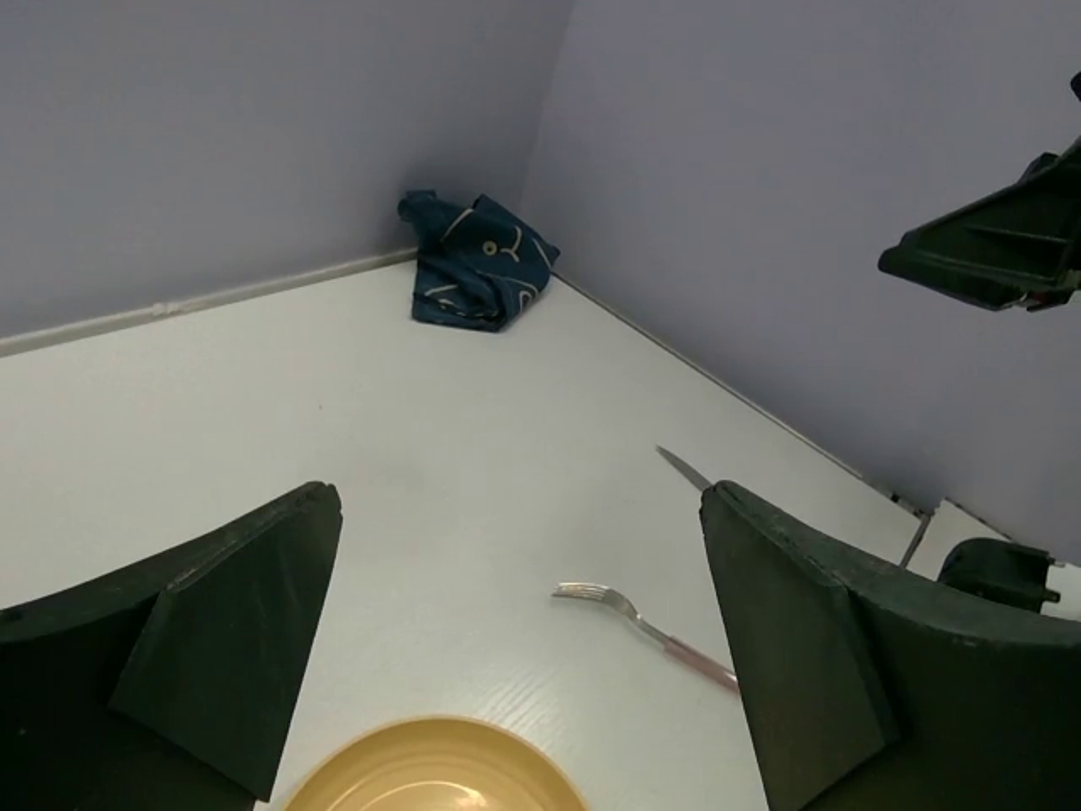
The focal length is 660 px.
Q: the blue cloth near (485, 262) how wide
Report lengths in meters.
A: 0.189m
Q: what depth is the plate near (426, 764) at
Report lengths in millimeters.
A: 408mm
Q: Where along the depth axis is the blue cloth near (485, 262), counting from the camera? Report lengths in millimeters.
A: 876mm
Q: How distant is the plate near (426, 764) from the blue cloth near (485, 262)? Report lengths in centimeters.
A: 62.8cm
